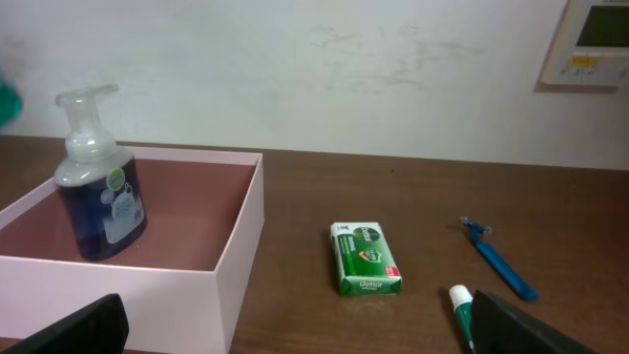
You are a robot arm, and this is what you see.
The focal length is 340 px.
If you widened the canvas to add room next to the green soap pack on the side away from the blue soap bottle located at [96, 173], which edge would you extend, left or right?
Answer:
right
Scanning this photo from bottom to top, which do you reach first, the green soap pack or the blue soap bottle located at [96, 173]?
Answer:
the green soap pack
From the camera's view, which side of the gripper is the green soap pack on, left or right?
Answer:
right
